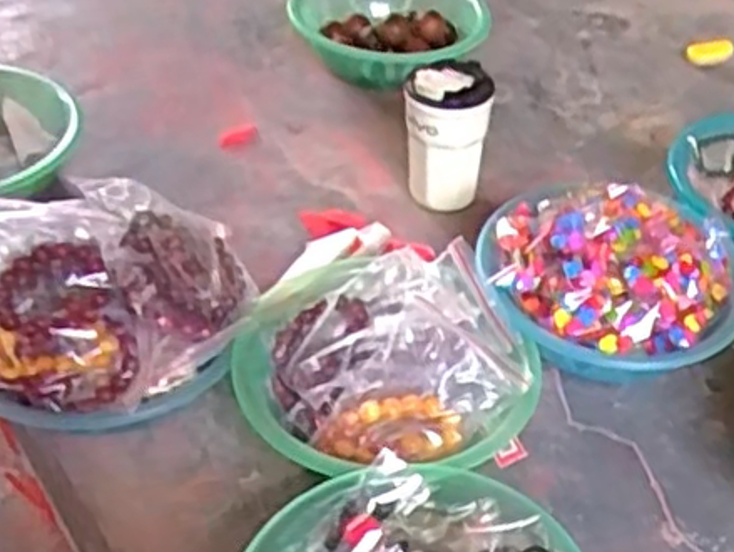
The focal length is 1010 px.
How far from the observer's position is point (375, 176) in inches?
43.66

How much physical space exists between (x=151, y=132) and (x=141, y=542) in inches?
22.07

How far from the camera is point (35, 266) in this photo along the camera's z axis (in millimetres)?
823

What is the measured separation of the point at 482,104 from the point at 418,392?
327mm

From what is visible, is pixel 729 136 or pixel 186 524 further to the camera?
pixel 729 136

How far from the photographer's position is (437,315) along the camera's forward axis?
0.81 metres

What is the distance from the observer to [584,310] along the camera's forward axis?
0.81 metres

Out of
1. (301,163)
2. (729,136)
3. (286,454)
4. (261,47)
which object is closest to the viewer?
(286,454)

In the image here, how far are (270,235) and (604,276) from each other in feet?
1.19

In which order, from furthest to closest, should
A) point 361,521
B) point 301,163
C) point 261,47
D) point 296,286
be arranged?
point 261,47 → point 301,163 → point 296,286 → point 361,521

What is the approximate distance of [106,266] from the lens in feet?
2.79

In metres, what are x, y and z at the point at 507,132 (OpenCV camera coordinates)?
(0.161, -0.163, 1.165)

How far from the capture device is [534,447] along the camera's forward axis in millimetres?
821

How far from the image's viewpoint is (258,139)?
1145 millimetres

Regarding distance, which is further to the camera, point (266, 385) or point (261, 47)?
point (261, 47)

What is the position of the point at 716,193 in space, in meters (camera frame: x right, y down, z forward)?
(0.338, -0.081, 0.962)

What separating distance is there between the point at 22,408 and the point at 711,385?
1.874 feet

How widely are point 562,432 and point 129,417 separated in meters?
0.35

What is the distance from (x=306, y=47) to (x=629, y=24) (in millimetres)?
426

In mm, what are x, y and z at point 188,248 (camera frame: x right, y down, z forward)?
(-143, -21, 837)

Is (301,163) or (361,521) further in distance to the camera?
(301,163)

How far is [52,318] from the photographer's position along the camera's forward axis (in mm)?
793

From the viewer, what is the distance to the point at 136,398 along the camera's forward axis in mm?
795
